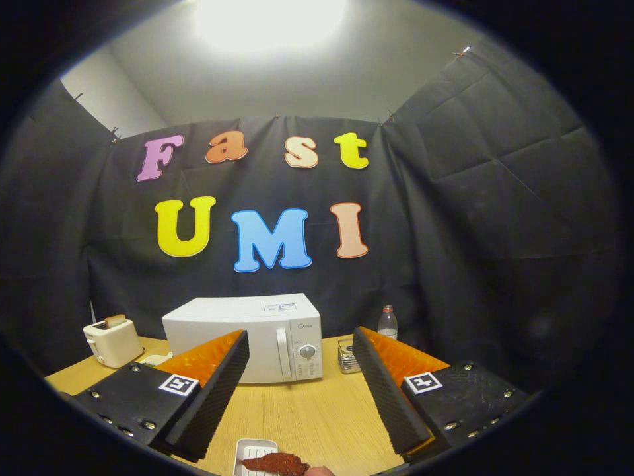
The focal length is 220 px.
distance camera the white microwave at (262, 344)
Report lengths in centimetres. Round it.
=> ~42cm
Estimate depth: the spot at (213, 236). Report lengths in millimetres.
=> ~874mm
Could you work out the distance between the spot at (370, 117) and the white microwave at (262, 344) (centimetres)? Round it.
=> ~160cm
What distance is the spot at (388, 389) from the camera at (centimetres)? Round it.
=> ~7cm
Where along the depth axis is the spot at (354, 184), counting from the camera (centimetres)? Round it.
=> ~106cm
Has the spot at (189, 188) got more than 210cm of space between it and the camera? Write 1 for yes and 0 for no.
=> 0
